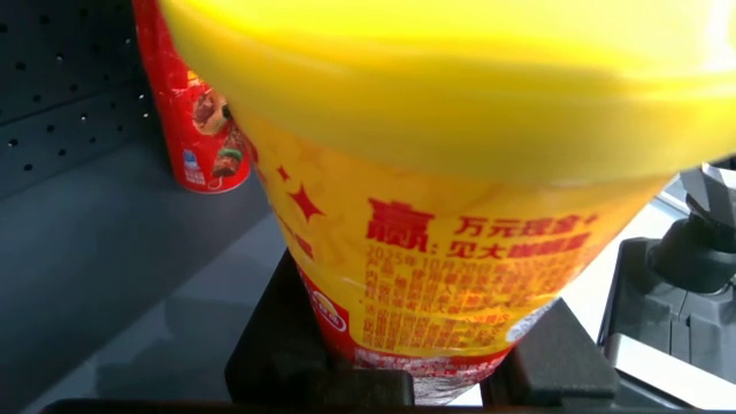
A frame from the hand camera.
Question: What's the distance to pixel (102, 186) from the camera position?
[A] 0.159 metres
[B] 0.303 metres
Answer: B

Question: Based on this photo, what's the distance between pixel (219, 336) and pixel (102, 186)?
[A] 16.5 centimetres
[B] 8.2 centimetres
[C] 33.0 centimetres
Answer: A

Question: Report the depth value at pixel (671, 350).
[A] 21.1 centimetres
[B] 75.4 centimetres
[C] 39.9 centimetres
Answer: C

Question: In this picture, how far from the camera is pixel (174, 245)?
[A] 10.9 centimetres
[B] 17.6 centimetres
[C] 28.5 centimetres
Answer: C

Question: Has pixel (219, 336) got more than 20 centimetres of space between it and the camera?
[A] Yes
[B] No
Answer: A

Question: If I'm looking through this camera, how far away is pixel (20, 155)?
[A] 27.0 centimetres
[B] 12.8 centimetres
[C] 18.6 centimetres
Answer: A

